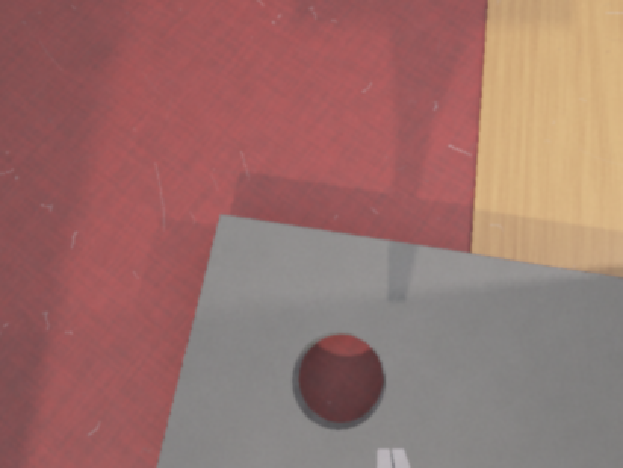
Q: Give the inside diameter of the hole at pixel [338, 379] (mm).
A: 35 millimeters
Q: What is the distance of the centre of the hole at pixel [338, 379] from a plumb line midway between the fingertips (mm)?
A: 26 millimeters
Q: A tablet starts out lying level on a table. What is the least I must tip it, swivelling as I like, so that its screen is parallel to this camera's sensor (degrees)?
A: 17°
